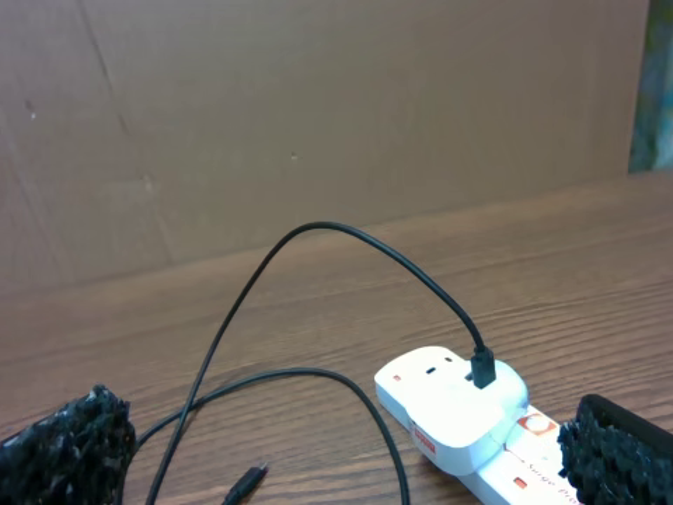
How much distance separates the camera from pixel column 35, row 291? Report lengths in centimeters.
That's 64.2 centimeters.
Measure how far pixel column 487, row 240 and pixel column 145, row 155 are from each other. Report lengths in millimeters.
Just about 437 millimeters.
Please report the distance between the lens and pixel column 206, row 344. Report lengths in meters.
That's 0.449 meters.
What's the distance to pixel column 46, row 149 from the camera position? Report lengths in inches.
22.4 inches, roughly.
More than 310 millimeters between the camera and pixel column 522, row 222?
Yes.
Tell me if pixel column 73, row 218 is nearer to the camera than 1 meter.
Yes.
